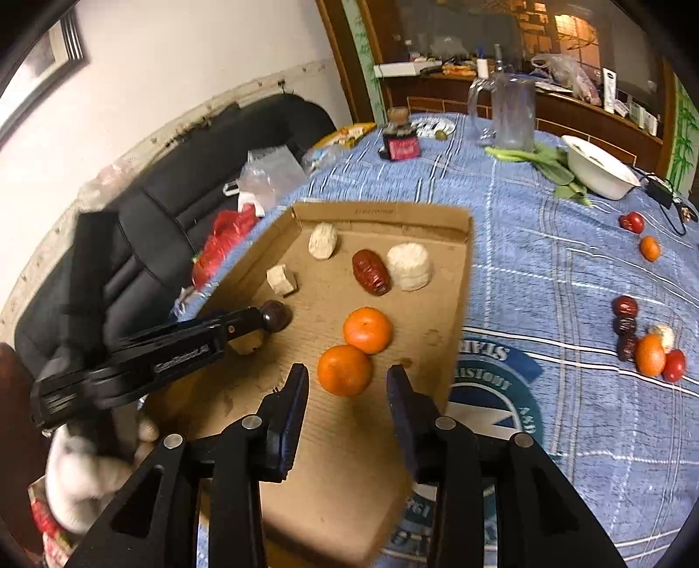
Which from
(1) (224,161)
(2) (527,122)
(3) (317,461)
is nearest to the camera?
(3) (317,461)

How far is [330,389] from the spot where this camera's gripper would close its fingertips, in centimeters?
4.3

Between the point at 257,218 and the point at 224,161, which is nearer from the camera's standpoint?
the point at 257,218

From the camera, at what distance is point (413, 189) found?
0.306 meters

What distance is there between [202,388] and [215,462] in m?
0.175

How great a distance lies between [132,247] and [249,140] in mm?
633

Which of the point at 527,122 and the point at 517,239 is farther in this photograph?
the point at 527,122

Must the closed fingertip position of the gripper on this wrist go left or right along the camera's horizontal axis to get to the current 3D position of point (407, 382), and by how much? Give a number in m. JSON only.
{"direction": "right", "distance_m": 0.025}

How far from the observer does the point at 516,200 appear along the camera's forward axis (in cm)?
26.8

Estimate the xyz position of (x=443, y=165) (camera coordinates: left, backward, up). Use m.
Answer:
(-0.146, -0.343, 0.201)

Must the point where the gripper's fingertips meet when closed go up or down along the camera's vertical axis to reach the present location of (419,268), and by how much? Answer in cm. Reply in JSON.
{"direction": "up", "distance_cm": 6.2}

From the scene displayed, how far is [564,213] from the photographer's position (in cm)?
23.6

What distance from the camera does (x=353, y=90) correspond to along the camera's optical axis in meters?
1.104

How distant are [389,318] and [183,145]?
1120 millimetres

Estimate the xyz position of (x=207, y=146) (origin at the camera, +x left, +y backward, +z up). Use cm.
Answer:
(54.8, -83.5, 61.8)

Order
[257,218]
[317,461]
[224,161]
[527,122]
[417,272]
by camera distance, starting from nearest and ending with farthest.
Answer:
[317,461]
[417,272]
[527,122]
[257,218]
[224,161]

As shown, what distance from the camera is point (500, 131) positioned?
32.6cm

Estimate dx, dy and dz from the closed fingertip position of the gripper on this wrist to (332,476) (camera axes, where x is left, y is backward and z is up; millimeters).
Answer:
(9, -16, -76)

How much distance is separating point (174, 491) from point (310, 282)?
0.220 metres

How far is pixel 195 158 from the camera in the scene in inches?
32.20

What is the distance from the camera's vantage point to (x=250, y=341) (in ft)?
0.694

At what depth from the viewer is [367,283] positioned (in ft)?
0.732

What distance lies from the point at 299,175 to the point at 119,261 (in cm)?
72.0

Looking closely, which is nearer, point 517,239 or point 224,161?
point 517,239

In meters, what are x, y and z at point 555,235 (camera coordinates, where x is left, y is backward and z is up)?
(-0.232, -0.222, 0.072)

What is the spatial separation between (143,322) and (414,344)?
1004 millimetres

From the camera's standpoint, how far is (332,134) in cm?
111.9
